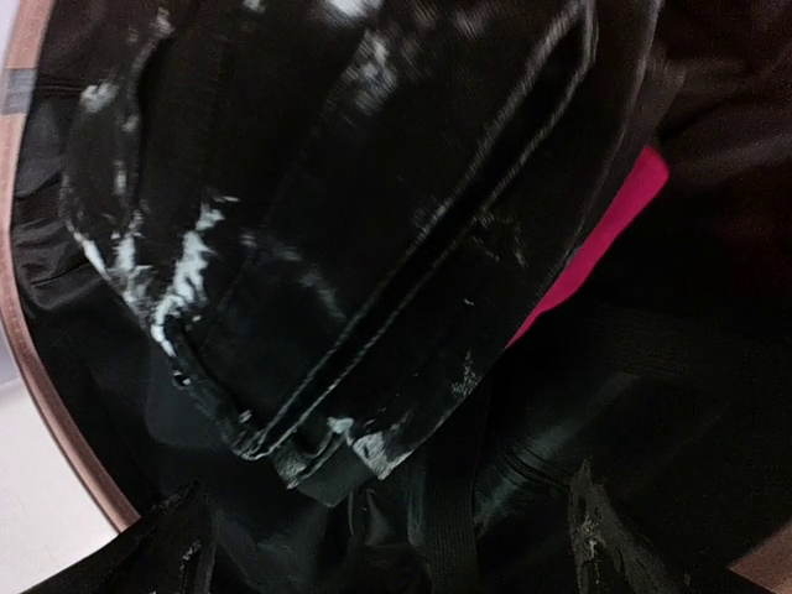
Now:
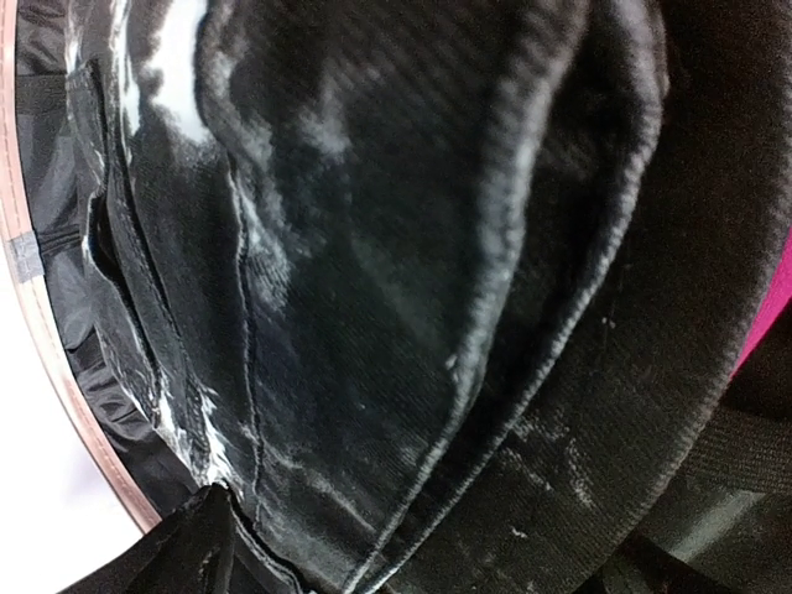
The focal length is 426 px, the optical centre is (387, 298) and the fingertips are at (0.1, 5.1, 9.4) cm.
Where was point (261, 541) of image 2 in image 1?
[205, 364]
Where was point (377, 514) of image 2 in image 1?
[360, 293]
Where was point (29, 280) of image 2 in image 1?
[11, 114]
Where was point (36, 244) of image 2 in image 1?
[33, 83]
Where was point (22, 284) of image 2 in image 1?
[4, 115]
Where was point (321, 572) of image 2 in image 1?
[265, 385]
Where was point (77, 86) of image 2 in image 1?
out of view
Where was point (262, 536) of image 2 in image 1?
[207, 359]
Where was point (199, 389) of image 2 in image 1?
[206, 204]
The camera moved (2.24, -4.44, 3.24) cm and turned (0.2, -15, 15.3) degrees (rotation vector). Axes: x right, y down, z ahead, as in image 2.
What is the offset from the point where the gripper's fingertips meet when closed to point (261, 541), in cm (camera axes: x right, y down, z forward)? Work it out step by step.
Match in image 1: (205, 364)
Lens distortion: too large to triangulate
Depth: about 12.8 cm
Right of the camera: about -4.4 cm
Down from the camera: about 8.5 cm
Offset = (right, down, depth) - fingertips = (-4.4, 8.5, 12.8) - (0.1, 5.1, 9.4) = (-4.5, 3.4, 3.4) cm
Between the fingers? no
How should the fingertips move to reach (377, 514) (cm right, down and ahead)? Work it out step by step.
Match in image 1: (360, 293)
Lens distortion: too large to triangulate
Depth: about 7.5 cm
Right of the camera: about -0.2 cm
Down from the camera: about 4.2 cm
Offset = (right, down, depth) - fingertips = (-0.2, 4.2, 7.5) - (0.1, 5.1, 9.4) = (-0.3, -0.9, -1.9) cm
Between the fingers? maybe
